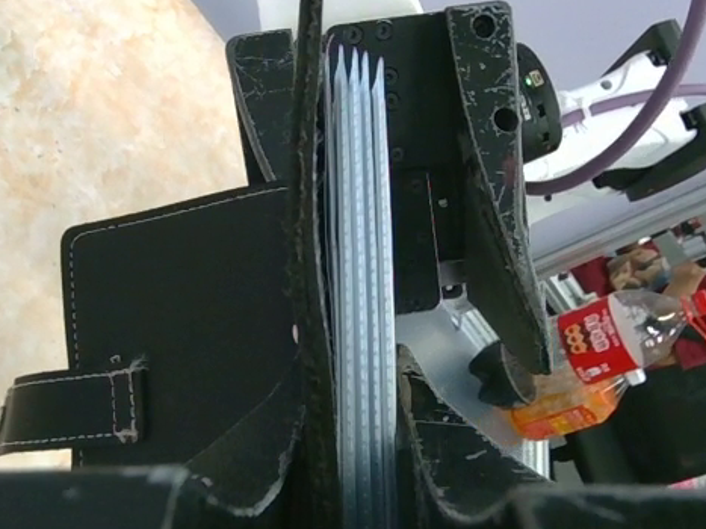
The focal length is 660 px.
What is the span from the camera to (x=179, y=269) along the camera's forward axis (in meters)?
0.188

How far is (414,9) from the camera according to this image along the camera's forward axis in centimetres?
24.1

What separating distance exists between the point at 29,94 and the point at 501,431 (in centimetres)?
76.1

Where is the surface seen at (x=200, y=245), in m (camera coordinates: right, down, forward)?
(-0.044, -0.005, 0.189)

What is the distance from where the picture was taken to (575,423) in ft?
3.180

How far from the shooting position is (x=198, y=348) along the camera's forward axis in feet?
0.595

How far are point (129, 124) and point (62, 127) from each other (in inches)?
3.01

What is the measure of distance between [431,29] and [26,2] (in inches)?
19.73

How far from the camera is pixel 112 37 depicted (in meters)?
0.645

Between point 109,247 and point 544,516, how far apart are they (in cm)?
18.0

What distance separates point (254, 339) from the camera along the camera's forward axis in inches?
7.08

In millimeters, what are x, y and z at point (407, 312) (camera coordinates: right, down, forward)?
(19, 17, 231)

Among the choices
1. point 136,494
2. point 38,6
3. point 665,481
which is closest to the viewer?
point 136,494

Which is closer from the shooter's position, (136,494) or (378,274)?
(136,494)

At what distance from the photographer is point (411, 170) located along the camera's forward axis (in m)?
0.219

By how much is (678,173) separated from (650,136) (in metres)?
0.055

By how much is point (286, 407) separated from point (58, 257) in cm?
44.4

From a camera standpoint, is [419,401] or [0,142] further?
[0,142]

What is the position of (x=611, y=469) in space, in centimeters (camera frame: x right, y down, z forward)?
(102.9, 81.6, 257.1)

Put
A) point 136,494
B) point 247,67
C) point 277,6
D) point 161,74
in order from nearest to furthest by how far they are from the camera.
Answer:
1. point 136,494
2. point 247,67
3. point 277,6
4. point 161,74

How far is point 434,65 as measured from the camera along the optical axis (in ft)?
0.700

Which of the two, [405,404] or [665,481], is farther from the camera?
[665,481]

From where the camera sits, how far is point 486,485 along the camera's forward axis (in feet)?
0.243
